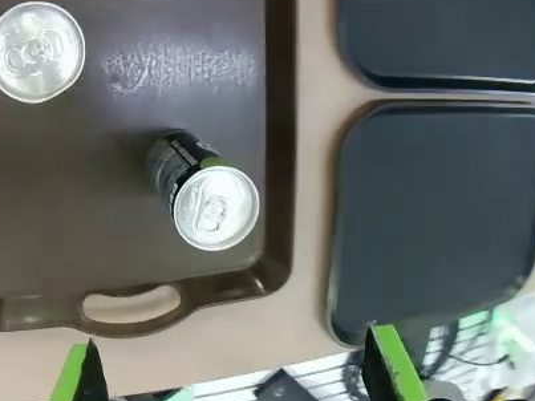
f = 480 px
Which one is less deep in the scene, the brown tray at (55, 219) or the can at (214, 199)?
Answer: The can.
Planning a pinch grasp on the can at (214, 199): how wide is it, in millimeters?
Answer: 45 mm.
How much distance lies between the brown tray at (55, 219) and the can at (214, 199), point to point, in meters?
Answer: 0.163 m.
